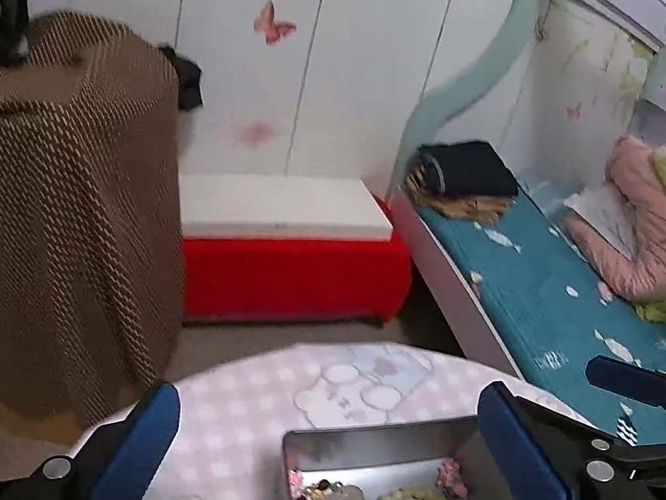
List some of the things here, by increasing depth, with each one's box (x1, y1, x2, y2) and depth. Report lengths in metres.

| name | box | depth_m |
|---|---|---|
| pink hair clip | [436, 458, 468, 498] | 0.271 |
| red storage bench | [182, 216, 412, 321] | 1.141 |
| folded black clothing | [411, 140, 519, 198] | 1.190 |

